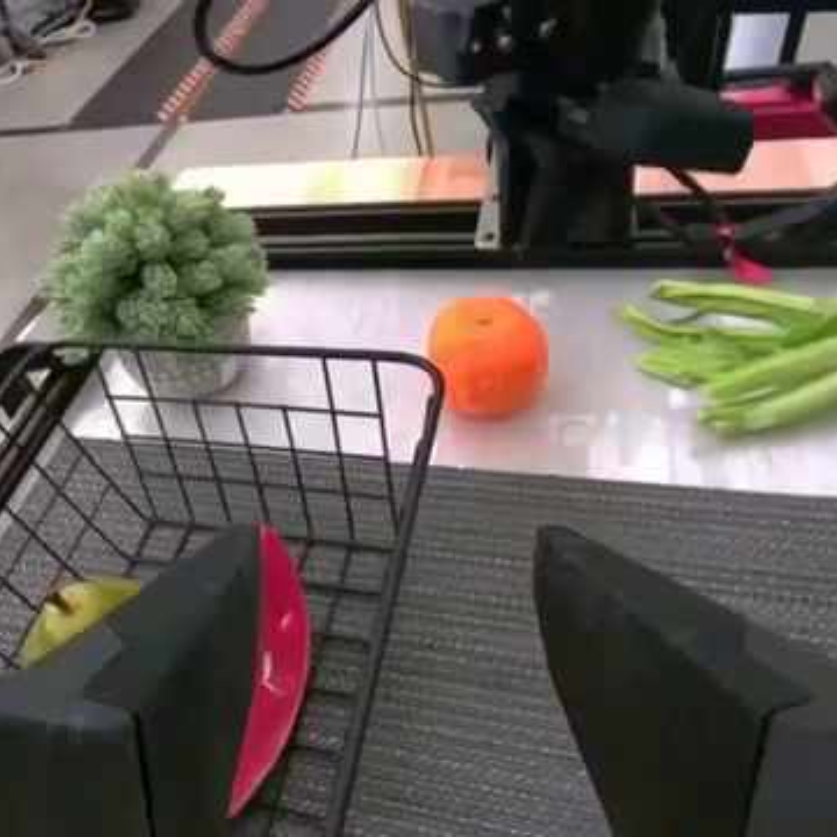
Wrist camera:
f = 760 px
How far do you have to raise or lower the gripper, in its own frame, to point straight at the green pear at 75,607? Answer: 4.8 inches down.
In this picture, the green pear at 75,607 is left of the gripper or right? Answer: Left.
How much space is there between your fingertips and the wrinkled orange fruit at 489,340? Answer: 13.6 inches.
If we only count the gripper's forward direction, how far is the green pear at 75,607 from the fingertips? Answer: 6.7 inches.
